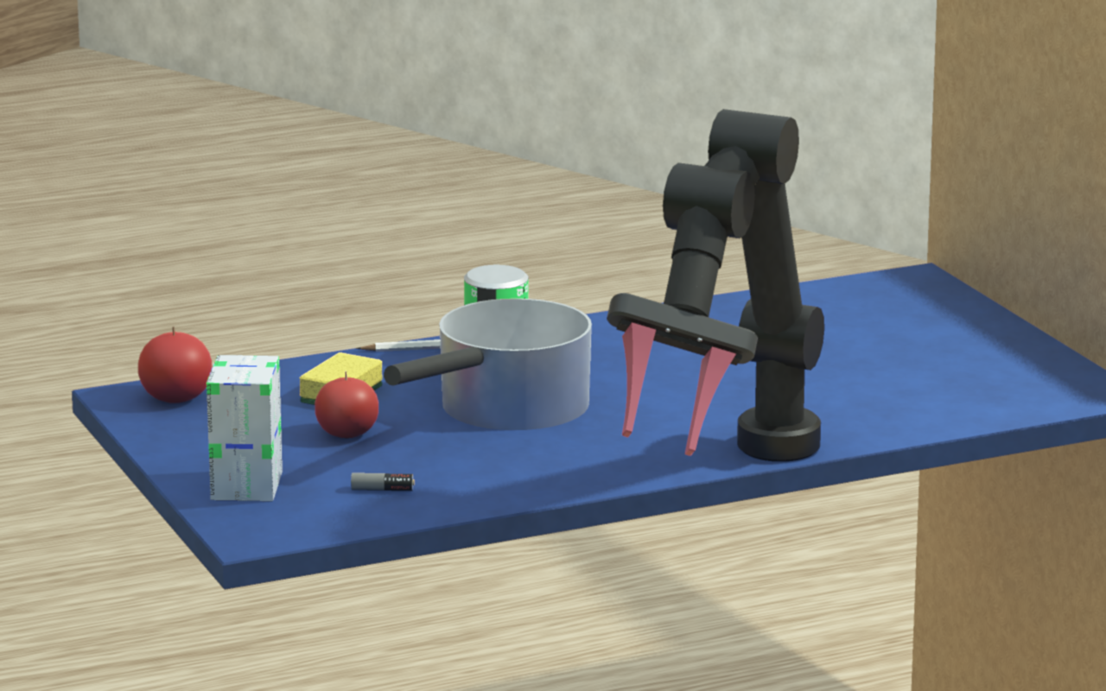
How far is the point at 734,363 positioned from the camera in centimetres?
373.9

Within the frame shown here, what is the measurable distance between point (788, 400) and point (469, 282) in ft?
1.446

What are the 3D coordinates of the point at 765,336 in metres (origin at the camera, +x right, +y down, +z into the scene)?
(0.228, -0.010, 3.960)

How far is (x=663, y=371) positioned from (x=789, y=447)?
1.005 ft

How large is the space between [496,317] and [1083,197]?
691 mm

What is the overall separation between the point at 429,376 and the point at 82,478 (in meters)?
1.824

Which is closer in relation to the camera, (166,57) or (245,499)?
(245,499)

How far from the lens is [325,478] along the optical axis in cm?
395.4

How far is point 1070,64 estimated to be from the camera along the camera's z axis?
4.238 metres

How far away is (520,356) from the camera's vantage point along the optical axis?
405.1cm

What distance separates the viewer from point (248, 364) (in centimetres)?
389.8

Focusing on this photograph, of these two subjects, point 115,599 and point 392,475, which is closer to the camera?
point 392,475

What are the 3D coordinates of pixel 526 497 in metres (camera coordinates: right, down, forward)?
(-0.028, 0.160, 3.904)

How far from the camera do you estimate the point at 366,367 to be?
417.8 centimetres

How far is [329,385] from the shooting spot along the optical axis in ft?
13.266

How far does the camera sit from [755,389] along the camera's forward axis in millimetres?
4014

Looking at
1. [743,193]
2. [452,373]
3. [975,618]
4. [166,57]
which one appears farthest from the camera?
[166,57]

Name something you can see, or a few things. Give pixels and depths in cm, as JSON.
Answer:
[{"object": "pot", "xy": [509, 364], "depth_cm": 405.4}, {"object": "battery", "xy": [382, 482], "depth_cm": 391.0}]
